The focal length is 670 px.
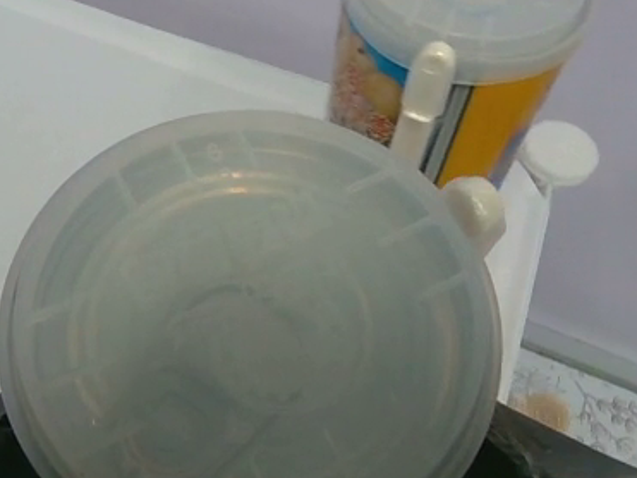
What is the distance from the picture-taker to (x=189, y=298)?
86mm

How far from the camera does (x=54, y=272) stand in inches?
3.32

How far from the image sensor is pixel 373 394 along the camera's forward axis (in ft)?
0.27

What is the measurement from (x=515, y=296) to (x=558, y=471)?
0.726 feet

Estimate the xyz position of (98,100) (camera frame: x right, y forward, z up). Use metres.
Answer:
(-0.108, 0.325, 0.068)

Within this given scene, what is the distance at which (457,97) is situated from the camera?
18.2cm

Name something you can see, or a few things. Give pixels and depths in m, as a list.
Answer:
- tall slim canister (249, 336): 0.084 m

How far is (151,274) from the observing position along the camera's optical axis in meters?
0.09

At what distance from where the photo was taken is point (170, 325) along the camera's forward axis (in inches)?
3.30

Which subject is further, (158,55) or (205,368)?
(158,55)

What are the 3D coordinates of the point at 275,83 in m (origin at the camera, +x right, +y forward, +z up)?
(-0.023, 0.346, 0.079)

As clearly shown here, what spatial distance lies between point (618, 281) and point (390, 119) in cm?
45.6

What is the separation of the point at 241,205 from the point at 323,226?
0.46 inches

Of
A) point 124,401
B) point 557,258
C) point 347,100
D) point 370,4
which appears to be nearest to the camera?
point 124,401

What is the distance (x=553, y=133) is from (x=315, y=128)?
0.27 metres

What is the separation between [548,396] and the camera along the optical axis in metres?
0.62

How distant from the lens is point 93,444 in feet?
0.25

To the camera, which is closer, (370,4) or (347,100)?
(370,4)
